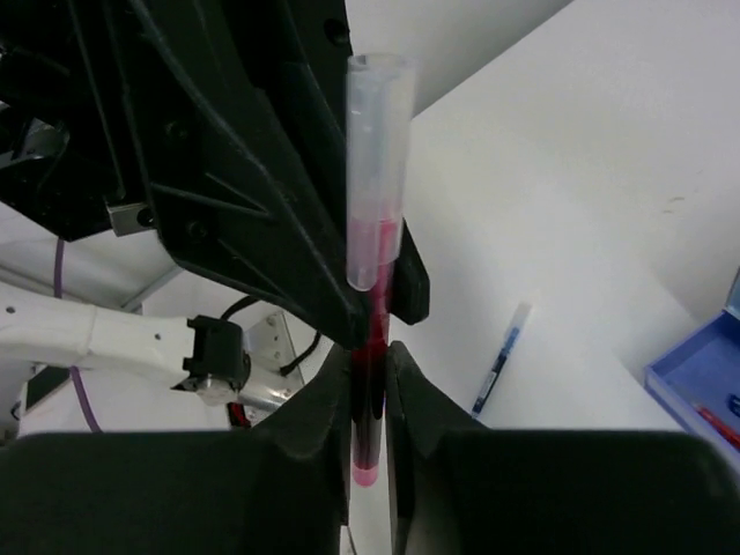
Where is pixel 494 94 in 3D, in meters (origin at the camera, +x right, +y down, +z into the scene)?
(0.166, -0.271, 0.648)

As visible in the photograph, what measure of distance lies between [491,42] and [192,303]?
650 mm

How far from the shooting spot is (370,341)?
4.49 inches

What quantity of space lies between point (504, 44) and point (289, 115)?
73.7cm

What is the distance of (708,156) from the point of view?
474 millimetres

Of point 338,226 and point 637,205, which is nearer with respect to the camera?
point 338,226

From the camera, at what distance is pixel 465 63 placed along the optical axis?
740 mm

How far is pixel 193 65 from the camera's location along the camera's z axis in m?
0.103

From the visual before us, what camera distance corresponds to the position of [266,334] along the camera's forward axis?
644mm

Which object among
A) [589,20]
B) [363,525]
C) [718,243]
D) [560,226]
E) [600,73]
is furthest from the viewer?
[589,20]

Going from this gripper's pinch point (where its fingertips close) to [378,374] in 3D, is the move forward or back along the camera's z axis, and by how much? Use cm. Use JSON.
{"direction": "back", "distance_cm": 2.5}

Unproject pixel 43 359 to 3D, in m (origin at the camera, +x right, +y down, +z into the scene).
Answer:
(-0.302, 0.068, 0.406)

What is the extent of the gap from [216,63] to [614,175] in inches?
20.32

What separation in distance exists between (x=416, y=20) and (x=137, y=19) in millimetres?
649

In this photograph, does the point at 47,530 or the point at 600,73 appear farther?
the point at 600,73

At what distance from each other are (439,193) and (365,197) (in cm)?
54.7

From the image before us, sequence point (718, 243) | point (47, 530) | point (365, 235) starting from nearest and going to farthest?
point (47, 530), point (365, 235), point (718, 243)

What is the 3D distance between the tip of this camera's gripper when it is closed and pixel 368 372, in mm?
28

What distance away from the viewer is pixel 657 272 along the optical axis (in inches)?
17.82

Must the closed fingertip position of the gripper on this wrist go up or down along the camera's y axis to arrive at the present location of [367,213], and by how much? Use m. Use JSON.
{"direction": "up", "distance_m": 0.036}

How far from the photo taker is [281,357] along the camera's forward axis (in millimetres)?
615

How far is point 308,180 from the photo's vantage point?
0.353 ft

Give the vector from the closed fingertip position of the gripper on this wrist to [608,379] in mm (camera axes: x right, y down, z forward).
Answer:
(224, 71, 285)

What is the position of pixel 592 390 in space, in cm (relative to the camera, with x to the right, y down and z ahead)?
(20.7, 10.3, 43.7)

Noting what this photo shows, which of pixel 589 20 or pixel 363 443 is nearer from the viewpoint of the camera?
pixel 363 443

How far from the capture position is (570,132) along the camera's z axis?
565mm
